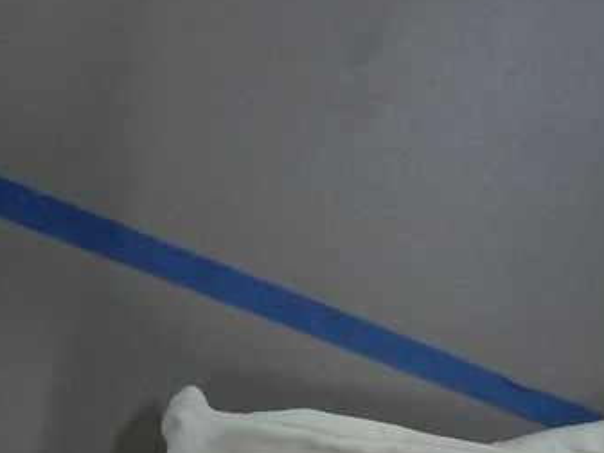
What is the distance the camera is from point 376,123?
262 mm

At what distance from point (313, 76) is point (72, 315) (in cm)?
10.1

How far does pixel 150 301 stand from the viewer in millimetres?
232

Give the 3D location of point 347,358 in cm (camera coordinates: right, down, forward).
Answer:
(1.3, 3.8, 24.9)

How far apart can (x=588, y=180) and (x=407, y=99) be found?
0.232 feet

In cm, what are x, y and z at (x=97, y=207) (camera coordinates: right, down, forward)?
(-5.7, -0.5, 23.0)

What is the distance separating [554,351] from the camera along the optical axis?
0.272 m

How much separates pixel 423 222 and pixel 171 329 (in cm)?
8.5

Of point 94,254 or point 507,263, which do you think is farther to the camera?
point 507,263

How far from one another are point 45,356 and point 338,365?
0.083 meters

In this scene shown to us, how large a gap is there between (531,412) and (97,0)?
0.595 feet

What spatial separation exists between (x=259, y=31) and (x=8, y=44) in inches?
2.93

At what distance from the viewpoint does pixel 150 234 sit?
0.234 m

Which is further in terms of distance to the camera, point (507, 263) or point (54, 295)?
point (507, 263)

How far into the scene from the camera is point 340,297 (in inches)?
9.79

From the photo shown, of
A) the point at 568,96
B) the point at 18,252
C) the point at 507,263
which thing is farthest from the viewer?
the point at 568,96

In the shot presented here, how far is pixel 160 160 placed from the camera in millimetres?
236

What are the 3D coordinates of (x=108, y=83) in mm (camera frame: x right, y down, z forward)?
(-55, -41, 234)

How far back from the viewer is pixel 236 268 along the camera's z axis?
0.785 feet

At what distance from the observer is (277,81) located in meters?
0.252

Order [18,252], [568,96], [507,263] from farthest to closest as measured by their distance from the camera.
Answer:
[568,96] > [507,263] > [18,252]

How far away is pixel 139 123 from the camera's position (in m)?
0.236

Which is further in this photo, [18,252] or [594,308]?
[594,308]
